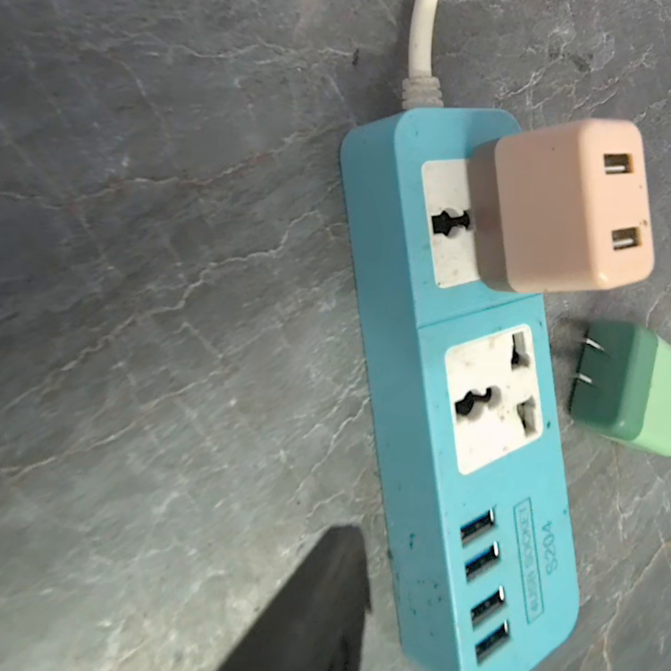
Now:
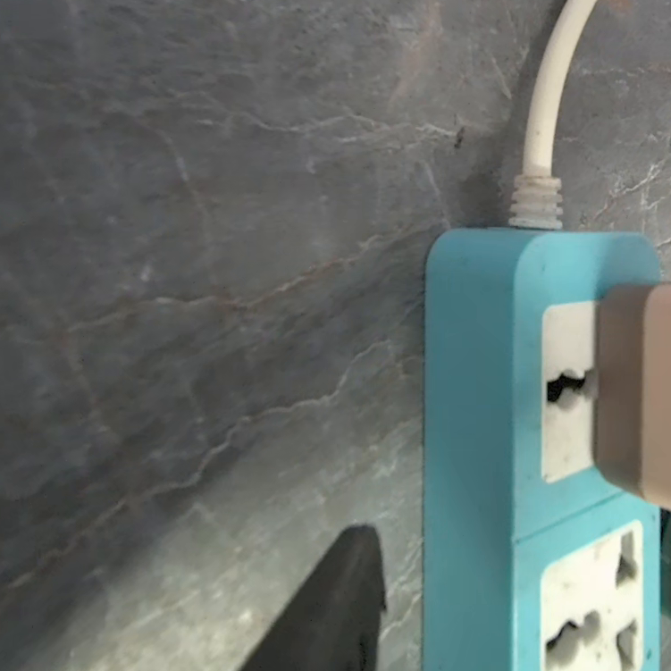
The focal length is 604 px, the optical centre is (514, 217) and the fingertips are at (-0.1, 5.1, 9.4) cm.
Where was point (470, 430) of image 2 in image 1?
[383, 265]
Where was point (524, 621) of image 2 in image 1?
[434, 385]
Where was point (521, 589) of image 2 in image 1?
[428, 362]
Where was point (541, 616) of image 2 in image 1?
[448, 382]
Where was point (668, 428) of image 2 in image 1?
[517, 232]
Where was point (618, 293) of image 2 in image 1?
[481, 150]
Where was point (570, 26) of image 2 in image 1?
out of view
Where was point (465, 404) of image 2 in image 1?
[378, 249]
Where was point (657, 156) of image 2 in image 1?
[537, 65]
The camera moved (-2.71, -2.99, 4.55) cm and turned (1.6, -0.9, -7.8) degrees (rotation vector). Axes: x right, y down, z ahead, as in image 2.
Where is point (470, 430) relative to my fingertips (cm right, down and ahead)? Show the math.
Same point in image 1: (383, 265)
Lens distortion: small
With the camera's turn undone = (383, 265) rotated by (-1.6, 0.9, 7.8) degrees = (386, 264)
Disparity in y = 264 - 430 = -166 px
Pixels from centre = 264 - 217 = 47 px
Depth = (focal length · move down - pixels from centre · move ahead) / disparity = (604 · (-2.99) - 47 · 4.55) / (-166) = (-1805.96 - 213.85) / (-166) = -2019.81 / (-166) = 12.2 cm
Right of the camera ≈ -0.9 cm
Down from the camera ≈ 4.0 cm
From the fingertips = (right, down, depth) - fingertips = (-0.9, 4.0, 12.2) - (-0.1, 5.1, 9.4) = (-0.8, -1.1, 2.8) cm
If I closed now, would that point be between the fingertips? no
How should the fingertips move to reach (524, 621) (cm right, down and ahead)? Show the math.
Same point in image 1: (434, 385)
Lens distortion: small
With the camera's turn undone = (434, 385) rotated by (-1.6, 0.9, 7.8) degrees = (420, 391)
Disparity in y = 391 - 621 = -230 px
Pixels from centre = 391 - 217 = 174 px
Depth = (focal length · move down - pixels from centre · move ahead) / disparity = (604 · (-2.99) - 174 · 4.55) / (-230) = (-1805.96 - 791.7) / (-230) = -2597.66 / (-230) = 11.3 cm
Right of the camera ≈ 0.2 cm
Down from the camera ≈ 7.1 cm
From the fingertips = (right, down, depth) - fingertips = (0.2, 7.1, 11.3) - (-0.1, 5.1, 9.4) = (0.3, 2.0, 1.9) cm
If I closed now, would that point be between the fingertips? no
